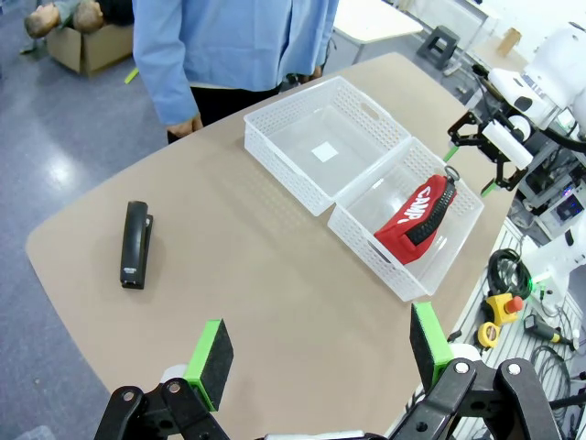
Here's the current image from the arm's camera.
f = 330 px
| the spot at pixel (565, 206) z-depth | 197.2 cm |
| the spot at pixel (232, 280) z-depth | 48.1 cm |
| the spot at pixel (147, 242) z-depth | 46.3 cm |
| the spot at pixel (521, 216) z-depth | 209.7 cm |
| the spot at pixel (132, 417) z-depth | 7.9 cm |
| the spot at pixel (430, 116) z-depth | 86.2 cm |
| the spot at pixel (59, 180) camera depth | 138.9 cm |
